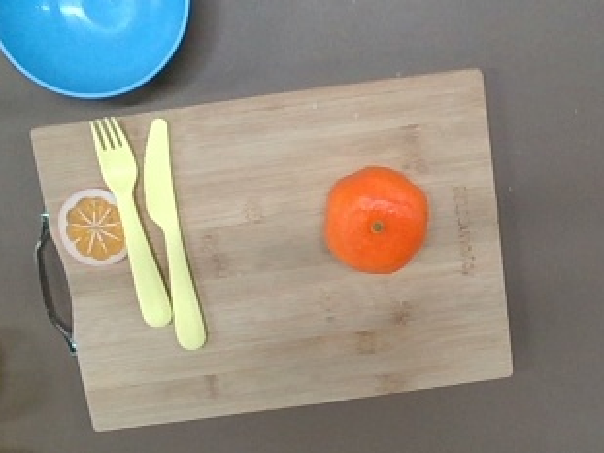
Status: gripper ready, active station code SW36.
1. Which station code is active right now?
SW36
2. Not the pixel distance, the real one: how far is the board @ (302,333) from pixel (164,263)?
That's roughly 11.5 centimeters.
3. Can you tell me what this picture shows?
A cutting board seen from above holds a yellow fork and knife, a round orange fruit and a citrus slice design, with part of a blue bowl at the top left.
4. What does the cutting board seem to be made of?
Wood, possibly bamboo.
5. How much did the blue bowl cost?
The photo can't tell me that.
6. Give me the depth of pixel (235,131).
Estimated at 54.7 centimeters.
